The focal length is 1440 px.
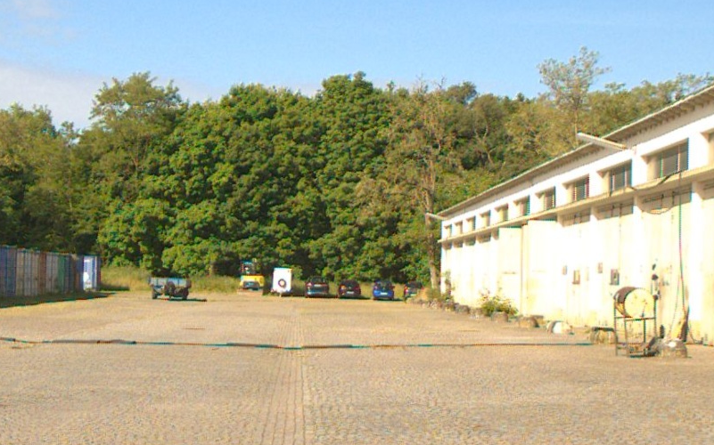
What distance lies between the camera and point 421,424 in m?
15.5

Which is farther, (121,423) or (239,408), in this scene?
(239,408)

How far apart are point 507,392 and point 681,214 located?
18326mm

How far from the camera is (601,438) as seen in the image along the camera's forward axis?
1400cm

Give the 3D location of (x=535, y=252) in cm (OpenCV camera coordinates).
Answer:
(647, 106, 5367)

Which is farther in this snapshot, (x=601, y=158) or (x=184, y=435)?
(x=601, y=158)

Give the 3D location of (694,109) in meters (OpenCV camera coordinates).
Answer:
(8.01, -2.57, 35.49)

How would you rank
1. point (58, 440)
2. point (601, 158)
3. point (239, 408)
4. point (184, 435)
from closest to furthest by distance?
point (58, 440), point (184, 435), point (239, 408), point (601, 158)

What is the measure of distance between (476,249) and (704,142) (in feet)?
139

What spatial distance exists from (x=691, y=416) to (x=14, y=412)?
7.46m

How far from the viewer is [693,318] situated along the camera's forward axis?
116 ft

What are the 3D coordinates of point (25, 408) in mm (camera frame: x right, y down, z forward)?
(-3628, 1939, 15446)

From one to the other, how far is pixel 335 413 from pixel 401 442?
9.97 ft

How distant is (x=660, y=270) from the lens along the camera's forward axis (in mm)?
39196

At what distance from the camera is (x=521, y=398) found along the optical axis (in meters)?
18.9

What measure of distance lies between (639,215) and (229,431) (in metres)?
28.7

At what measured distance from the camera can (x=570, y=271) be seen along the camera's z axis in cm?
5147

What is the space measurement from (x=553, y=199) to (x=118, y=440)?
4409 cm

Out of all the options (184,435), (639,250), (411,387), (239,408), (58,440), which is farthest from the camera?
(639,250)

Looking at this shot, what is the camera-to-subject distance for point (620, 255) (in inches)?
1727

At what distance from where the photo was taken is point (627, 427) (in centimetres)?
1501

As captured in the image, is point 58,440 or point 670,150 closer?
point 58,440

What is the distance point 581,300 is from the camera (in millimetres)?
49470
